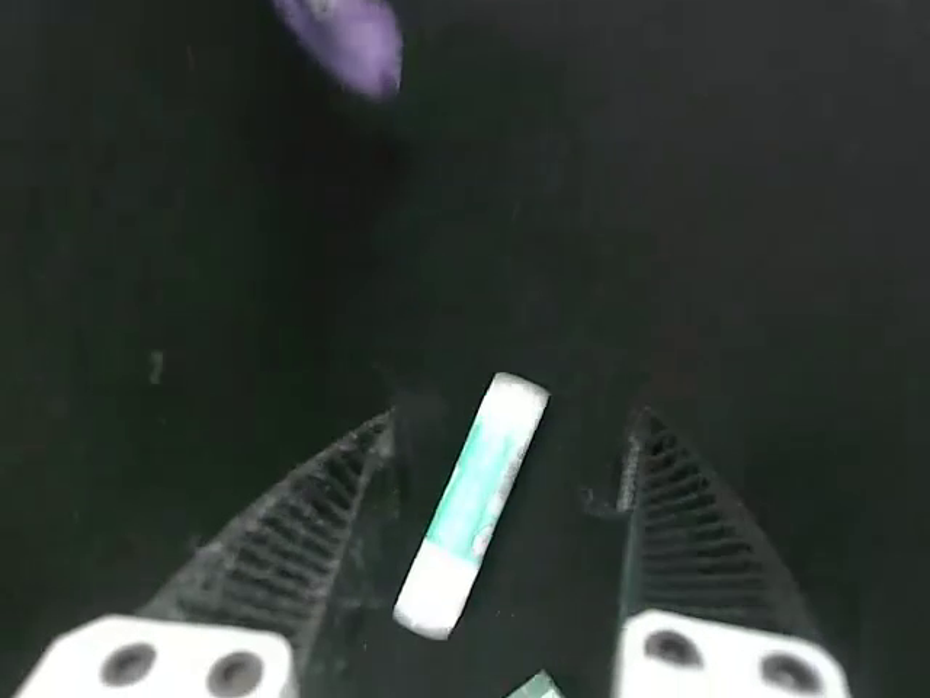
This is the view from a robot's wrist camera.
**Question:** Please report the distance between the lens and the green-and-white stick. Measure in m.
**Answer:** 0.224

**Question:** Grasp planning: width of the green-and-white stick? Measure in m.
**Answer:** 0.021

**Question:** Please, the length of the green-and-white stick? Measure in m.
**Answer:** 0.092

